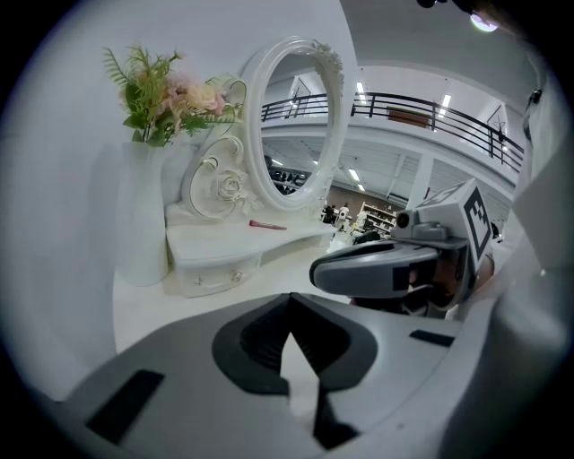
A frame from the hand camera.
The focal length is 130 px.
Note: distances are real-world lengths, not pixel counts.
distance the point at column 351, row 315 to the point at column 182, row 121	0.260m
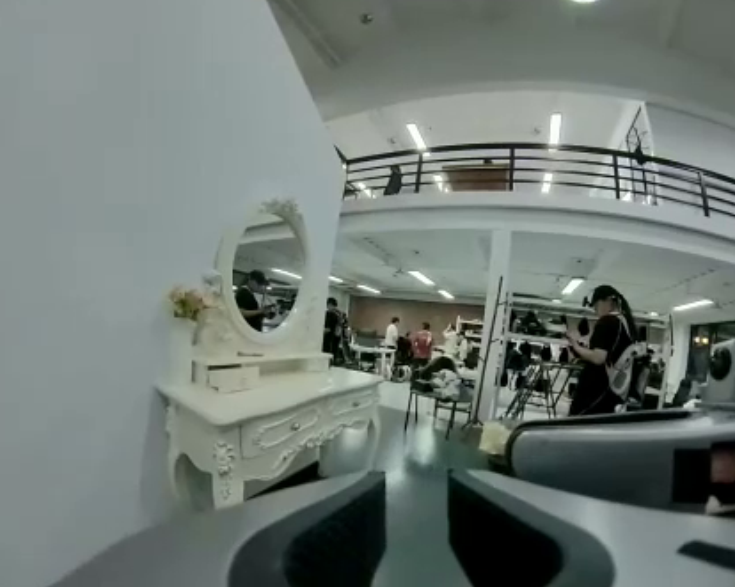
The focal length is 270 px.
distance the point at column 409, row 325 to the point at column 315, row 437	5.019m
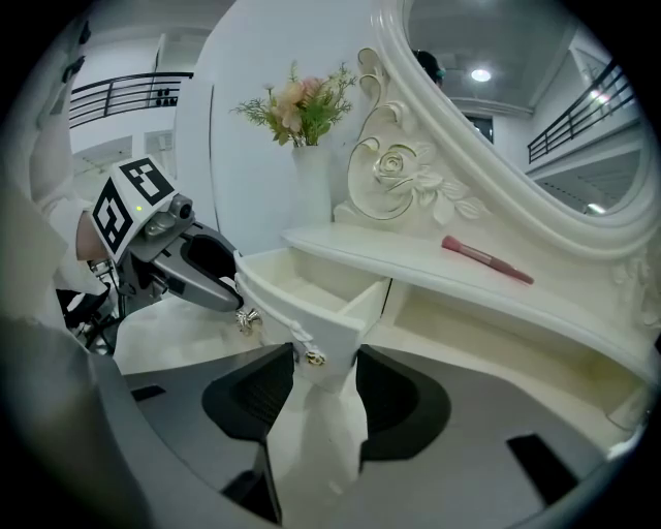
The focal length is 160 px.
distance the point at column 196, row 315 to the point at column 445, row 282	0.307m
